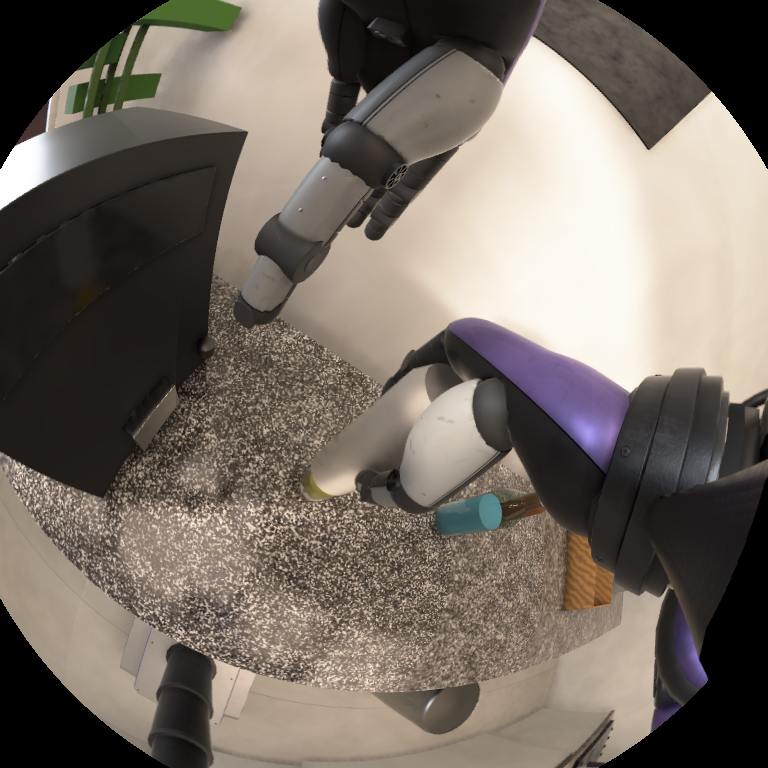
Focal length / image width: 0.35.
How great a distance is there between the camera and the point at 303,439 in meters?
0.536

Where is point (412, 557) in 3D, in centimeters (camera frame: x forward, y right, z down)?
(51.8, 6.6, 40.0)

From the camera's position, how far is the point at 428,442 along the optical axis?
137mm

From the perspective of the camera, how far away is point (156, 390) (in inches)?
12.89

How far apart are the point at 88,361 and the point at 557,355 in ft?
1.313

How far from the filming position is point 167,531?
0.971ft

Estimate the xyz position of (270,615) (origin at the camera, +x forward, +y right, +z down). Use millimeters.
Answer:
(313, -202, 412)

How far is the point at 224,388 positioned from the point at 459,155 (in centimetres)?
66.7

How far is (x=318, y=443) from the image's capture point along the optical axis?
0.550 m

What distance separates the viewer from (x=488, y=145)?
326mm

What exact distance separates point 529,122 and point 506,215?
0.701 feet

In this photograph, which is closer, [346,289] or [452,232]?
[452,232]

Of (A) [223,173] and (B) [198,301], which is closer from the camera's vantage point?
(A) [223,173]

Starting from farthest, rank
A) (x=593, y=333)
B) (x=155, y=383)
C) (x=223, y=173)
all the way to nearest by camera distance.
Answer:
(x=593, y=333)
(x=155, y=383)
(x=223, y=173)

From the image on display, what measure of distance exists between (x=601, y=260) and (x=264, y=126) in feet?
2.696

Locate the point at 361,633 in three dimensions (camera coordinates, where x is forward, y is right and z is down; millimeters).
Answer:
(366, -45, 504)

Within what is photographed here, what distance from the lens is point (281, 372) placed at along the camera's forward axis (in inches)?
23.01

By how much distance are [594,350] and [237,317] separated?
2.527ft

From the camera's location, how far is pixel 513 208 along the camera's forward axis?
0.402 meters

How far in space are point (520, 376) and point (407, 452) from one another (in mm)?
79

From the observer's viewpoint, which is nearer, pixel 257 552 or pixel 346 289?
pixel 257 552

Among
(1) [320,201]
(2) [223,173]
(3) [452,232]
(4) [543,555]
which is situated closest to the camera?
(1) [320,201]

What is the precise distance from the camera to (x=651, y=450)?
0.046 m
